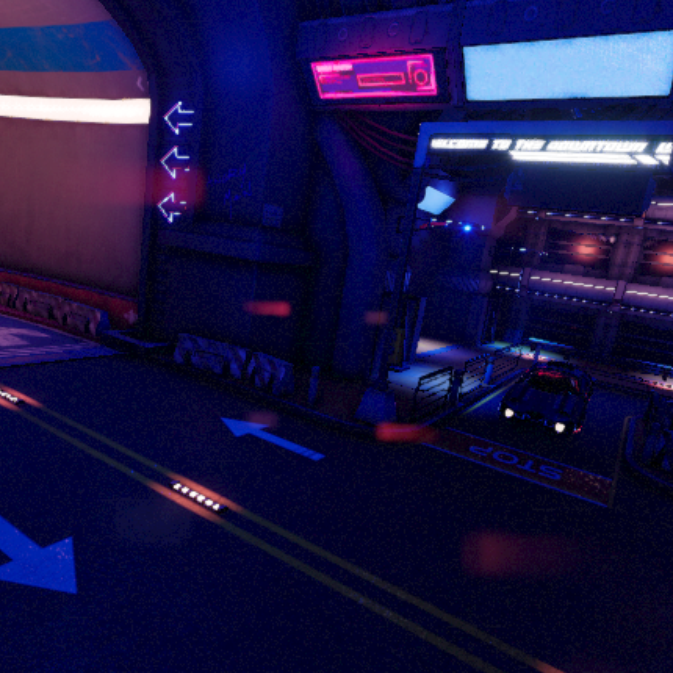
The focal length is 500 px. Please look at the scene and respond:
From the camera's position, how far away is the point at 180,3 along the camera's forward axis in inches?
576

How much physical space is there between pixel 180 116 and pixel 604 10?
1225 cm

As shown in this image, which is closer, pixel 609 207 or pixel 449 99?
pixel 609 207

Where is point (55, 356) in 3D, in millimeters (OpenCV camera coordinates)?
(-8393, 621, 14752)

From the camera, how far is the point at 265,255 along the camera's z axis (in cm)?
1492

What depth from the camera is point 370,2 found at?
14.2m

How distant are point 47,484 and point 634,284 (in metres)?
29.7

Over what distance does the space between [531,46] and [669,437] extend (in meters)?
10.1

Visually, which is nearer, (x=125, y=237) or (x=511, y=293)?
(x=125, y=237)

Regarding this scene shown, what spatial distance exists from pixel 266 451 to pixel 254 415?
2183 mm

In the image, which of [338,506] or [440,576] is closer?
[440,576]

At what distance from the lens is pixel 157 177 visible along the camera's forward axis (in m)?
17.5

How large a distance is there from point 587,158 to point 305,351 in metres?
10.6

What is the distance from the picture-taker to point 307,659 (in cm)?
524

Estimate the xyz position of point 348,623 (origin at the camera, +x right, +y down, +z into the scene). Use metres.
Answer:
(0.14, 3.48, 5.87)

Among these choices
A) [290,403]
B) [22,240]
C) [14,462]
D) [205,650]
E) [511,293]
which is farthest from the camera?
[511,293]

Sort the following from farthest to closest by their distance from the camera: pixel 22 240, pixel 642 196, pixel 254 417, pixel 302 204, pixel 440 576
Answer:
pixel 22 240, pixel 302 204, pixel 254 417, pixel 642 196, pixel 440 576

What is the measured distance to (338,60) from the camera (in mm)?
14574

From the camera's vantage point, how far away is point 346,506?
28.4 ft

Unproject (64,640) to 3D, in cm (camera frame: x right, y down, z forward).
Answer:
(-283, 318, 499)

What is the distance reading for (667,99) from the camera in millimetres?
11412

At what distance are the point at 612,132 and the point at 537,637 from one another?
29.3 feet

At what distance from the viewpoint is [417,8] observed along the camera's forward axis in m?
13.1
